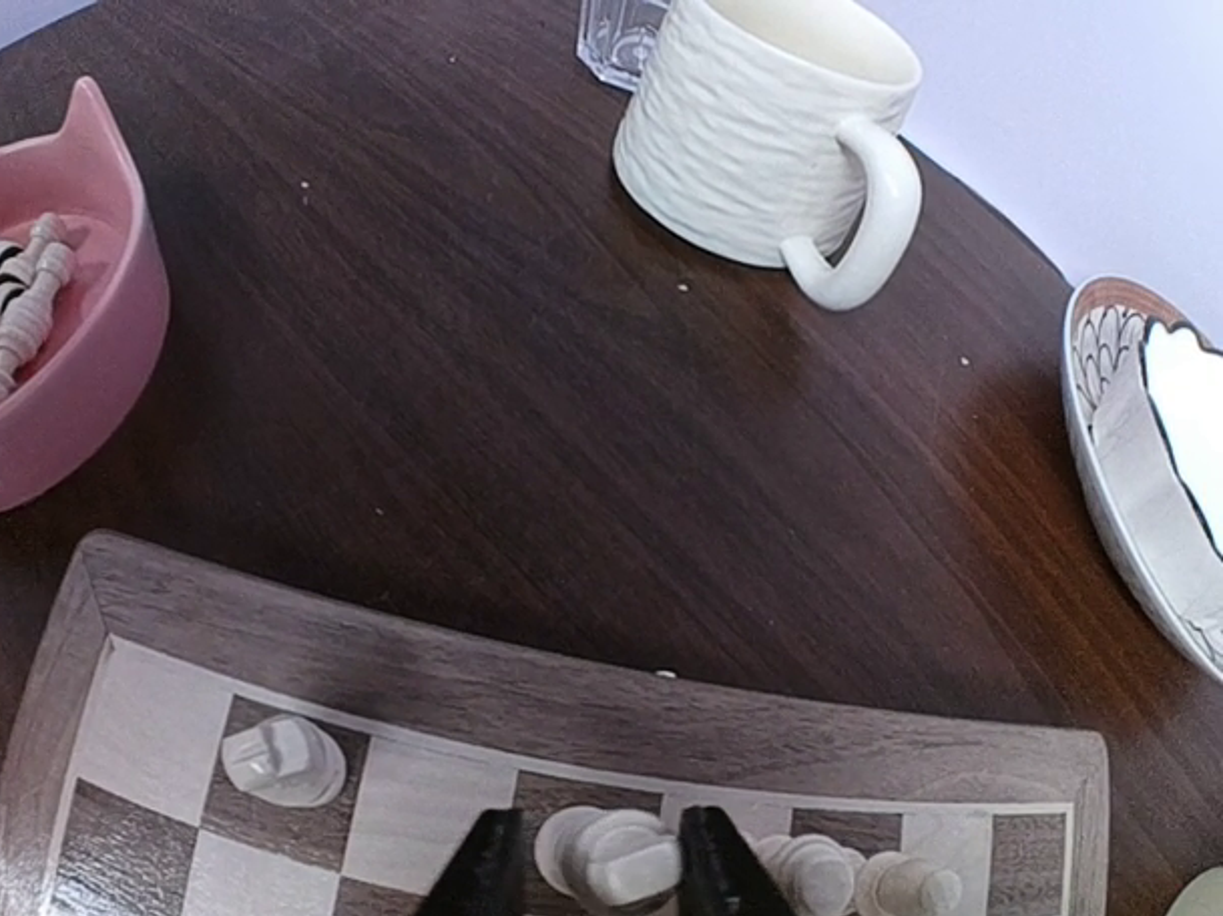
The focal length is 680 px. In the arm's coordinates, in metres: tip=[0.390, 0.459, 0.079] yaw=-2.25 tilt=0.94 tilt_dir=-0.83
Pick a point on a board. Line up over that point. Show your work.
Board: at (135, 854)
Where the gripper would land: (601, 842)
Error right in the picture ≈ -0.089 m
Error up in the picture ≈ -0.014 m
Picture right, in the arm's axes = (cos(yaw), sin(yaw)) = (cos(-2.25), sin(-2.25)) = (-0.628, -0.778)
Picture up, in the arm's axes = (-sin(yaw), cos(yaw)) = (0.778, -0.628)
Move = error right × picture right + error up × picture up = -0.089 × (-0.628, -0.778) + (-0.014) × (0.778, -0.628) = (0.045, 0.078) m
New position = tip + move = (0.390, 0.459) + (0.045, 0.078) = (0.435, 0.537) m
Length of the move = √(0.045² + 0.078²) = 0.090 m
Already lined up (within 0.02 m)? 0.090 ≥ 0.02, so no
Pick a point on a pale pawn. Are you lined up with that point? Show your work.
Pale pawn: at (25, 330)
Where the gripper would land: (601, 842)
Error right in the picture ≈ -0.164 m
Error up in the picture ≈ 0.114 m
Picture right, in the arm's axes = (cos(yaw), sin(yaw)) = (cos(-2.25), sin(-2.25)) = (-0.628, -0.778)
Picture up, in the arm's axes = (-sin(yaw), cos(yaw)) = (0.778, -0.628)
Move = error right × picture right + error up × picture up = -0.164 × (-0.628, -0.778) + 0.114 × (0.778, -0.628) = (0.192, 0.056) m
New position = tip + move = (0.390, 0.459) + (0.192, 0.056) = (0.582, 0.515) m
Length of the move = √(0.192² + 0.056²) = 0.200 m
Lined up (within 0.02 m)? 0.200 ≥ 0.02, so no
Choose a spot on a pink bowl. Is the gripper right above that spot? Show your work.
Pink bowl: at (83, 382)
Where the gripper would land: (601, 842)
Error right in the picture ≈ -0.131 m
Error up in the picture ≈ 0.095 m
Picture right, in the arm's axes = (cos(yaw), sin(yaw)) = (cos(-2.25), sin(-2.25)) = (-0.628, -0.778)
Picture up, in the arm's axes = (-sin(yaw), cos(yaw)) = (0.778, -0.628)
Move = error right × picture right + error up × picture up = -0.131 × (-0.628, -0.778) + 0.095 × (0.778, -0.628) = (0.156, 0.042) m
New position = tip + move = (0.390, 0.459) + (0.156, 0.042) = (0.546, 0.501) m
Length of the move = √(0.156² + 0.042²) = 0.162 m
Lined up (within 0.02 m)? 0.162 ≥ 0.02, so no
